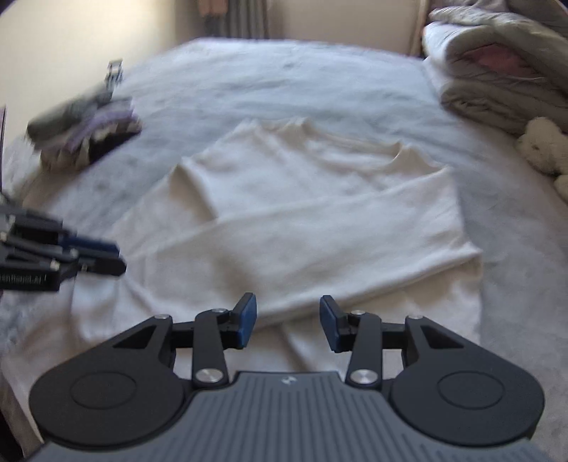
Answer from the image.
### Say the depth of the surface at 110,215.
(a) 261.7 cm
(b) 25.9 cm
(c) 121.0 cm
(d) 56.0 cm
b

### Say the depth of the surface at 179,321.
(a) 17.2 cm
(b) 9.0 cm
a

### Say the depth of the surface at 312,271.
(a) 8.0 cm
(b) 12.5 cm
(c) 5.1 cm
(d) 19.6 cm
d

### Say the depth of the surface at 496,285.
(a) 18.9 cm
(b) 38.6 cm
a

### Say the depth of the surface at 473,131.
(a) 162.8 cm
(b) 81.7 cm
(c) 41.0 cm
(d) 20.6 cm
c

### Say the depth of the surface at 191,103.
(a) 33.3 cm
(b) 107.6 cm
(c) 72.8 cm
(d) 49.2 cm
d

